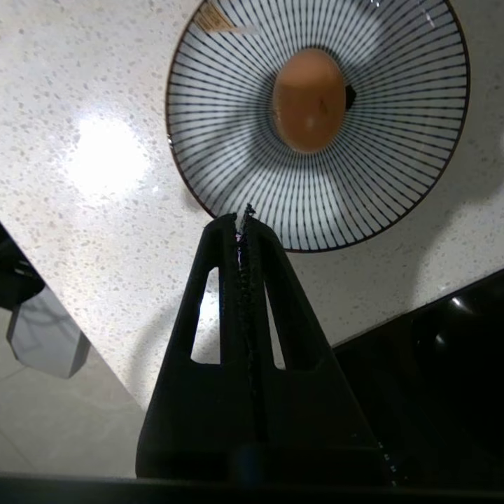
The brown egg measures 42 mm across.
End to end, the brown egg spans about 59 mm.
From the lens, the striped plate is about 318 mm away.
The estimated distance from the striped plate at (x=330, y=197) to the brown egg at (x=308, y=89) is 85 mm.
Seen from the camera, the brown egg lies at a depth of 260 mm.
